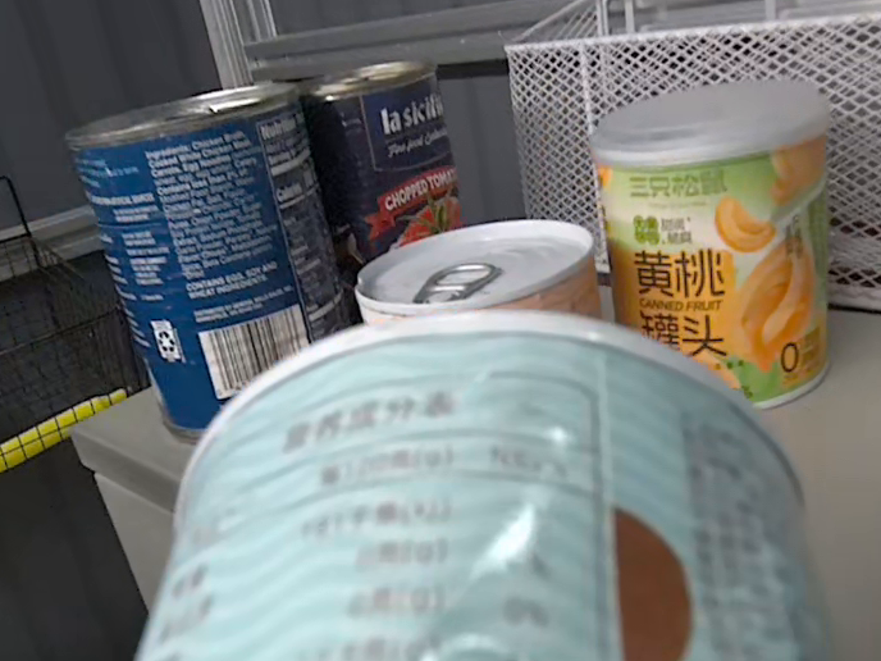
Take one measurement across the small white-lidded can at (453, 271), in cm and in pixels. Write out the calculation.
True span ≈ 7.5 cm
Opposite edges: (361, 274), (594, 267)
Span in pixels = √((594 − 361)² + (274 − 267)²) = 233 px
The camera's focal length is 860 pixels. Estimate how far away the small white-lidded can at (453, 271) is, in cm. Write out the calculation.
Depth = focal length × true span ÷ span in pixels = 860 × 7.5 ÷ 233 = 27.7 cm
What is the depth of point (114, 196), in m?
0.296
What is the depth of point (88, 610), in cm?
79.7
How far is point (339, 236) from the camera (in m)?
0.364
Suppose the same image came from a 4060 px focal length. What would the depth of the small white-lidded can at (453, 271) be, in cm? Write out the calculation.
Depth = focal length × true span ÷ span in pixels = 4060 × 7.5 ÷ 233 = 130.7 cm
